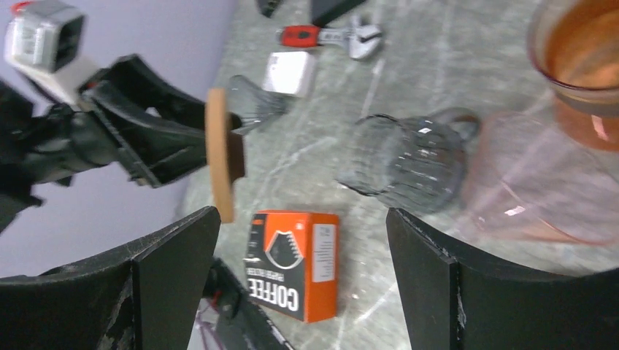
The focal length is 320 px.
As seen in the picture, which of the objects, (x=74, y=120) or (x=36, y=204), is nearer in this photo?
(x=74, y=120)

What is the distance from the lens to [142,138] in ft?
0.897

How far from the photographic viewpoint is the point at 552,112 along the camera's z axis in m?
0.273

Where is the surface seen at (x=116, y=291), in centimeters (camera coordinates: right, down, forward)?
(-4.6, 2.7, 7.2)

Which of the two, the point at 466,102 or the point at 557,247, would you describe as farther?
the point at 466,102

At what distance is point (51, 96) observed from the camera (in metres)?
0.266

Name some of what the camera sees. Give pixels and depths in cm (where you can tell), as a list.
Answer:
- clear pink dripper [536, 192]
- white block [290, 73]: 52.4 cm
- orange cup [585, 65]: 26.1 cm

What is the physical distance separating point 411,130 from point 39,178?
34.7 cm

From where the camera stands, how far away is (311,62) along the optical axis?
1.666 ft

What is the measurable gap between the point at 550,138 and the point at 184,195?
80.4 cm

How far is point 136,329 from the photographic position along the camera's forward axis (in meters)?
0.080

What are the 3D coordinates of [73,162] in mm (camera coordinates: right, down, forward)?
(-223, -10, 289)

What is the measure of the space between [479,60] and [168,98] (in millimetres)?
318

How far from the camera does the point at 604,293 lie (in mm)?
42

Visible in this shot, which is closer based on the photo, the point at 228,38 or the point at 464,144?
the point at 464,144

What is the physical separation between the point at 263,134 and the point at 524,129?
0.426 metres

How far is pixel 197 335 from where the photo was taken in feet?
2.217

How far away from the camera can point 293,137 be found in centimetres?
53.1
